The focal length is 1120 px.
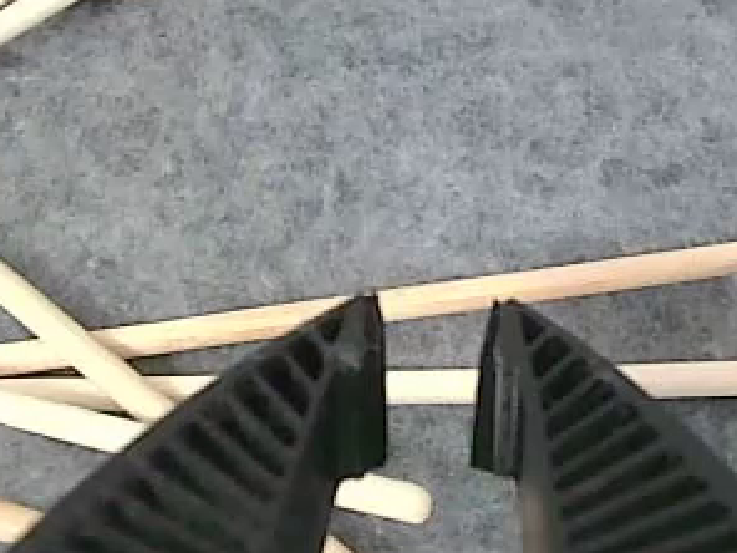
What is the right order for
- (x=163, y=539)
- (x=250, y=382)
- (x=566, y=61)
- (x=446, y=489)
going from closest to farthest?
1. (x=163, y=539)
2. (x=250, y=382)
3. (x=446, y=489)
4. (x=566, y=61)

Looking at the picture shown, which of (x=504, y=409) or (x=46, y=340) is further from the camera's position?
(x=46, y=340)

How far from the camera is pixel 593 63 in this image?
20.5 cm

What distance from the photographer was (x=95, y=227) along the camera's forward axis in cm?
20.8

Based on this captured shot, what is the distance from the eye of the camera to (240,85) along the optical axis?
0.702 feet

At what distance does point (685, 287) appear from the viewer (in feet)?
0.613

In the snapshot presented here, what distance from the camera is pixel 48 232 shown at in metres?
0.209

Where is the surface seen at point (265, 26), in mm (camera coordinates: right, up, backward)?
(-20, 49, -218)

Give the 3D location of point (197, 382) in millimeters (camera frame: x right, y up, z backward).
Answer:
(-28, -17, -193)

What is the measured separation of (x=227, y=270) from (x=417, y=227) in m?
0.034

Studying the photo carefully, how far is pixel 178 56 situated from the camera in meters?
0.218

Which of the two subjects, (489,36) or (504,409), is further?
(489,36)

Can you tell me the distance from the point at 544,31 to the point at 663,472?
121 millimetres

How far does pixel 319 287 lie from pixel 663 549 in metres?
0.109

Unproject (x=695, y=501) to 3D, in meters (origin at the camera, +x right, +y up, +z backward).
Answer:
(0.029, -0.020, -0.100)

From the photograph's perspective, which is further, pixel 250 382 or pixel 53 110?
pixel 53 110

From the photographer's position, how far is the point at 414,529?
18.1 cm

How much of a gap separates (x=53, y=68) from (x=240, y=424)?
0.435 feet

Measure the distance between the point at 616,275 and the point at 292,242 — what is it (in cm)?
5.7

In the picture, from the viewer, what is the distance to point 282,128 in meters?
0.210

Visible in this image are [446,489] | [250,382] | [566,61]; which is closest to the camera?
[250,382]

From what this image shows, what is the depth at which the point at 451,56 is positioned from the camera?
0.688 ft
